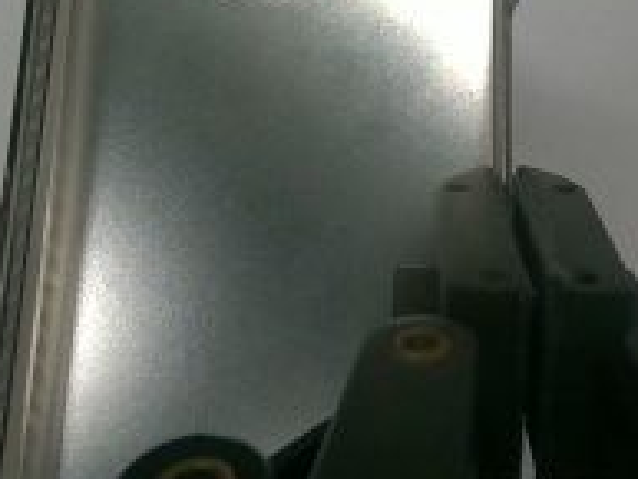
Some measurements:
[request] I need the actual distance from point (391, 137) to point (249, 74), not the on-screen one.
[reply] 0.9 in
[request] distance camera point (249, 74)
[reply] 4.0 in
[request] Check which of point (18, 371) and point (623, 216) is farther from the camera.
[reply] point (623, 216)
